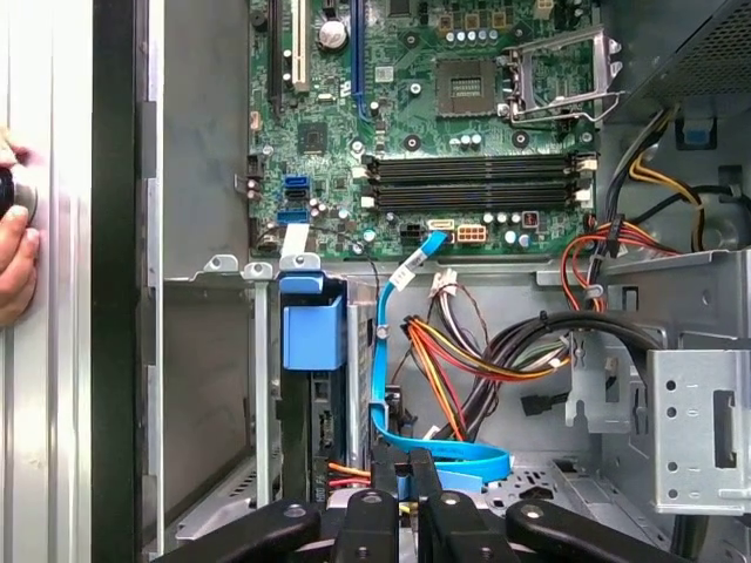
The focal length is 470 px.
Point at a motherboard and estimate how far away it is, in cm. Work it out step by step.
Location: (411, 117)
Opposite edges: (250, 130), (595, 130)
Span in pixels = 595 − 250 = 345 px
Physical span ≈ 24.2 cm
Distance from the camera = focal length × physical span / span in pixels = 470 × 24.2 / 345 = 33.0 cm
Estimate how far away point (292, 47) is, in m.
0.324
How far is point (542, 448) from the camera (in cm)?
32.9
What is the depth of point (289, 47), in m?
0.335
